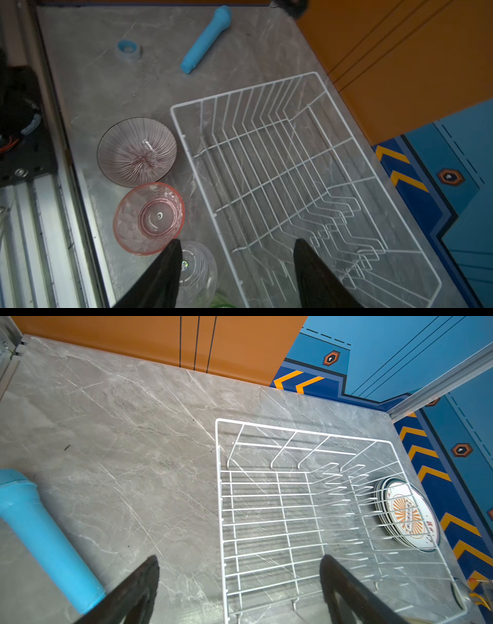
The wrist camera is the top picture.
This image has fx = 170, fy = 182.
From where this photo was taken, how far away is the light-blue cylinder at (207,40)? 44.0 cm
Which is the more faraway one, point (148,51) or the striped bowl at (136,152)? point (148,51)
Which sits closer to the camera, point (373,73) or point (102,152), in this frame? point (102,152)
How much distance separates the camera from point (217,180)? 36.0 cm
does point (376,20) sit further than 100 cm away from the lens
True or false? false
How much distance separates the camera from point (67,147)? 30.8 cm
